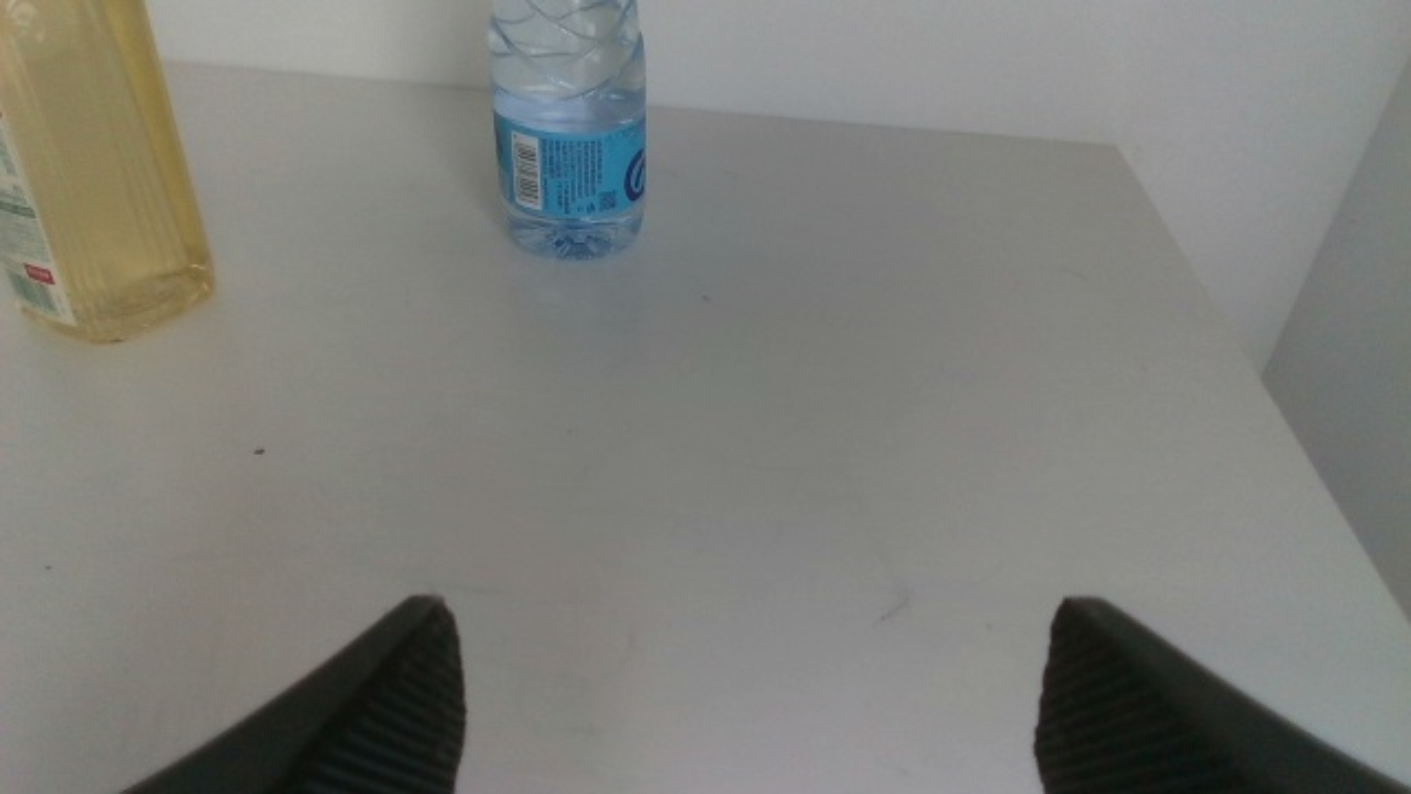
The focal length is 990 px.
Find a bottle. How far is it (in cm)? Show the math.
Pixel: (565, 43)
Endpoints: (497, 130), (644, 130)
Size in the image = 644 - 497 = 147 px
Physical size ≈ 6.4 cm
Distance from the camera = focal length · physical size / size in the image = 990 · 6.4 / 147 = 43.1 cm
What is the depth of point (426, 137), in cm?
56.8
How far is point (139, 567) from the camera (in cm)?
29.3
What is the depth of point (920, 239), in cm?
50.3
